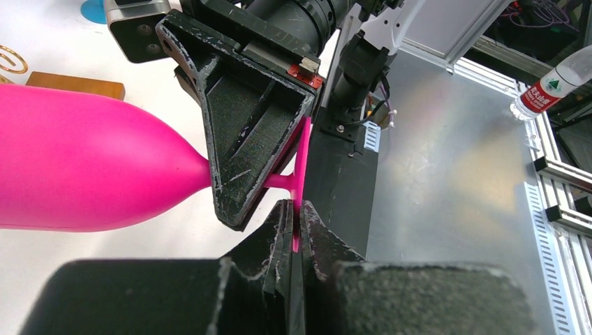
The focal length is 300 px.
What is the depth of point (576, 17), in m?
2.069
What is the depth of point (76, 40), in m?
0.509
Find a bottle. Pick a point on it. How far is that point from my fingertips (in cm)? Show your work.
Where the fingertips would meet: pixel (297, 208), depth ~ 14.9 cm
Bottle: pixel (570, 75), depth ~ 63.9 cm
Ahead = object depth - fingertip depth = 63.9 - 14.9 = 49.0 cm
Right of the fingertips ~ 58.0 cm
Down from the fingertips ~ -22.3 cm
Total distance = sqrt(ahead**2 + right**2 + down**2) = sqrt(49.0**2 + 58.0**2 + (-22.3)**2) = 79.1 cm
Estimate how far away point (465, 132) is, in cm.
67.0
